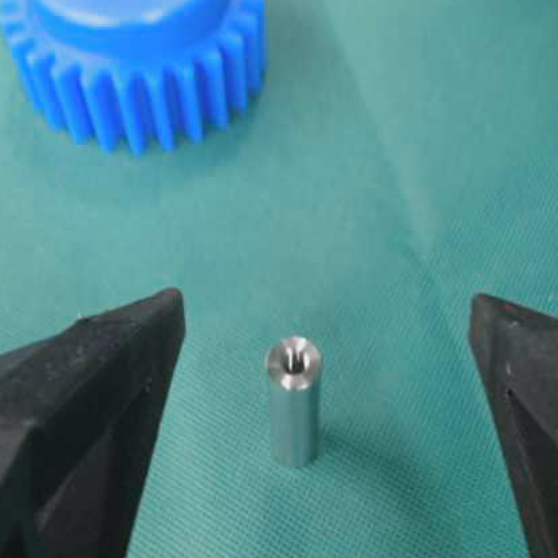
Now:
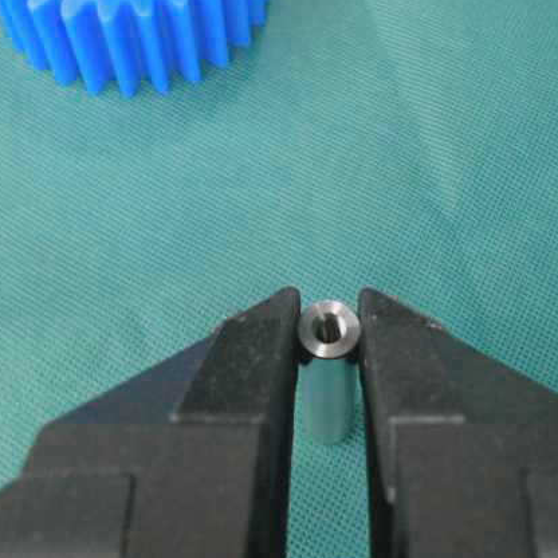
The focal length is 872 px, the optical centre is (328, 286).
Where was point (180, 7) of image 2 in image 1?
[186, 75]
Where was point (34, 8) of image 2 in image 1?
[56, 76]
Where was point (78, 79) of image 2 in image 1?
[93, 138]
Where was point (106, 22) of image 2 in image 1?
[120, 88]
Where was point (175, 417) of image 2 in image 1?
on the gripper
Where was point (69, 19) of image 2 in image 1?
[86, 85]
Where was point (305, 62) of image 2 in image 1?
[297, 124]
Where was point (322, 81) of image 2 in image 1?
[312, 140]
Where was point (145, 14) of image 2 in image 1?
[155, 81]
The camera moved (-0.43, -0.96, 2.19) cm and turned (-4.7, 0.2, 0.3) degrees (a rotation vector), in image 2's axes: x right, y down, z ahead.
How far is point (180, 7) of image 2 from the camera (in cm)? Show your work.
Match in image 1: (186, 75)
Lens distortion: small
With the camera's turn undone = (186, 75) rotated by (4.7, -0.2, -0.3) degrees = (178, -2)
Shift in y = -2 − 7 = -9 px, too small to triangulate
Depth by eye ≈ 22.0 cm
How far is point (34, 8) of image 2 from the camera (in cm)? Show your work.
Match in image 1: (56, 76)
Lens distortion: small
With the camera's turn undone = (56, 76) rotated by (4.7, -0.2, -0.3) degrees = (45, 0)
Shift in x = 45 − 34 = 11 px
Pixels from centre = 45 − 328 = -283 px
Depth = (focal length × move right − pixels from centre × move ahead) / shift = (872 × (-0.43) − (-283) × 2.19) / 11 = (-374.96 − (-619.77)) / 11 = 244.81 / 11 = 22.3 cm
